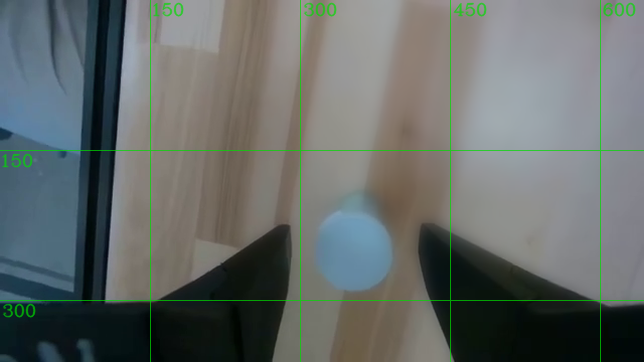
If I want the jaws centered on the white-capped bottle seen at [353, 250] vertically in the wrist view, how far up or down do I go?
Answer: down by 0.3 cm
